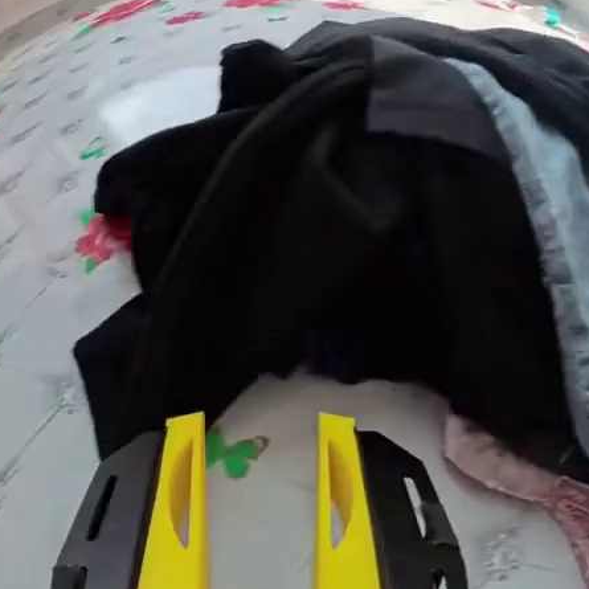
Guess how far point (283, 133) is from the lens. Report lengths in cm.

It's roughly 24.9 cm from the lens.

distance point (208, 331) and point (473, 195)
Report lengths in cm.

That's roughly 19.6 cm.

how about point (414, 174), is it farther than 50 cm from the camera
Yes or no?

No.

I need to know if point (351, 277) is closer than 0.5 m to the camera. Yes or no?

Yes.

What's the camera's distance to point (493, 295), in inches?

Roughly 8.9 in.

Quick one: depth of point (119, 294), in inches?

Somewhere near 13.2 in.

